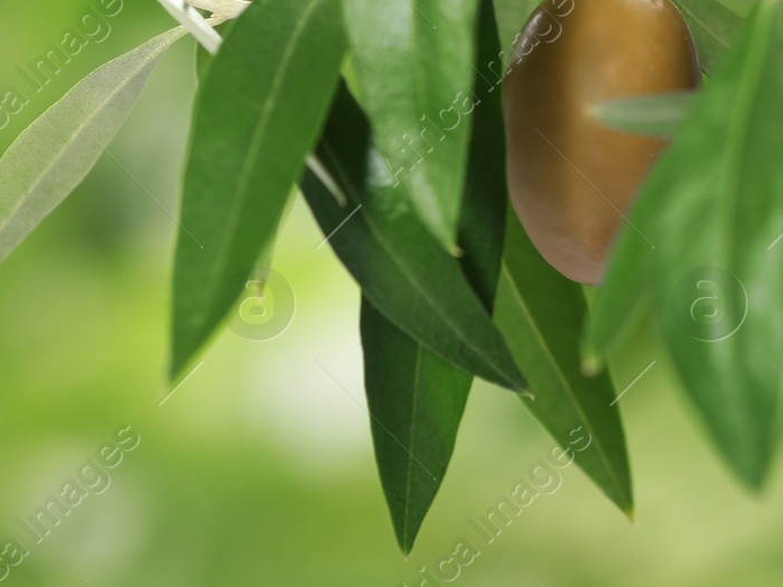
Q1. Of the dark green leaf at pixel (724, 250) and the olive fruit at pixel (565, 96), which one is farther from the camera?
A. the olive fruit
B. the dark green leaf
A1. A.

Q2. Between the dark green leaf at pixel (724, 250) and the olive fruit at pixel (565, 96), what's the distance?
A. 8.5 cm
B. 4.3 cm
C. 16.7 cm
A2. B.

